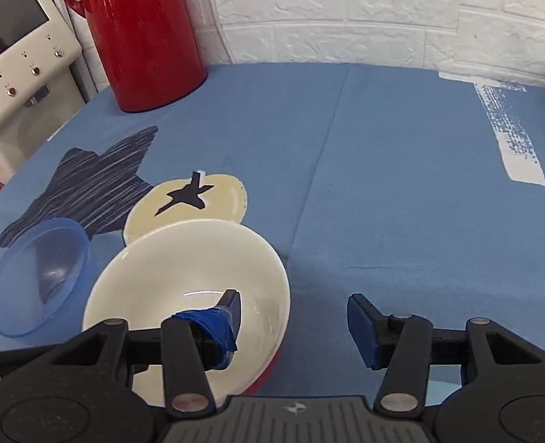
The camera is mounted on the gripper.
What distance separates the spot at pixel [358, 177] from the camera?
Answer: Around 0.272 metres.
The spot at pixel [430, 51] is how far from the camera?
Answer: Around 0.370 metres.
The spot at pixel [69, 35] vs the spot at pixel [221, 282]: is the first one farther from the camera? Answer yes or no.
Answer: Yes.
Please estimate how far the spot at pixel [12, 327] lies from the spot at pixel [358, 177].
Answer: Around 0.283 metres.
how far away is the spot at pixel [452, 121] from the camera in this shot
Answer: Around 0.304 metres.
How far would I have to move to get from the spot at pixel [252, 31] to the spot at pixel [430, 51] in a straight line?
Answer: Around 0.234 metres.
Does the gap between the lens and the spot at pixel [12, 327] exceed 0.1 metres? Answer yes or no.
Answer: Yes.
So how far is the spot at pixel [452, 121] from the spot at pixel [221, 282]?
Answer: Around 0.263 metres.
